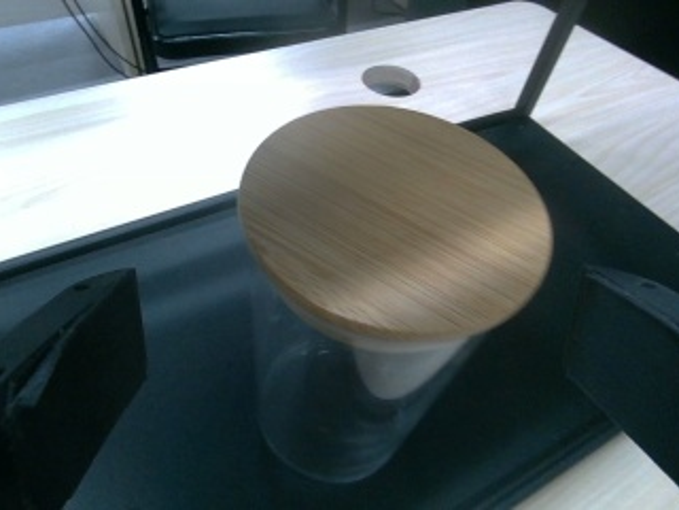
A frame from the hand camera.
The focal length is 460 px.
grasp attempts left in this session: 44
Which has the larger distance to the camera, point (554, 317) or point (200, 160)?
Point (200, 160).

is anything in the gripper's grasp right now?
No, the jaws are open and empty

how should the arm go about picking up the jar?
Grip it gently around the body rather than lifting by the lid, since the lid may come off and the clear walls could be fragile.

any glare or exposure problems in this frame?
Yes, the tabletop at left is blown out

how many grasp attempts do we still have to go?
There are 44 grasp attempts left.

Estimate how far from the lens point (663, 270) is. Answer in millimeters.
276 millimeters.

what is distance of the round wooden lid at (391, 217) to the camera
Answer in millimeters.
98 millimeters.

